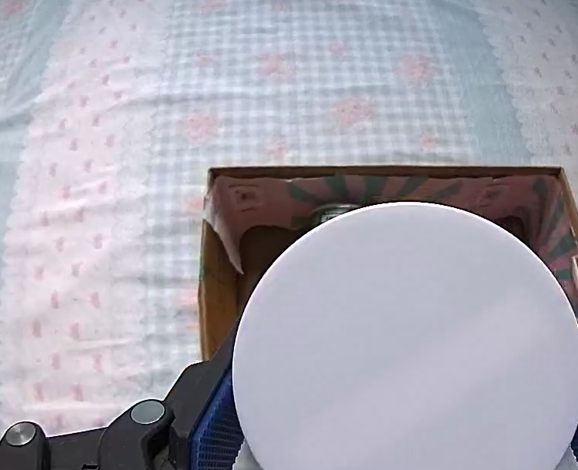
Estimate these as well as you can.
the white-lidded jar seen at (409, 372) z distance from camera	3.1 inches
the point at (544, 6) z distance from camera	22.7 inches
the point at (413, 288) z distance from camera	3.3 inches
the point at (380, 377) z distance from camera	3.1 inches
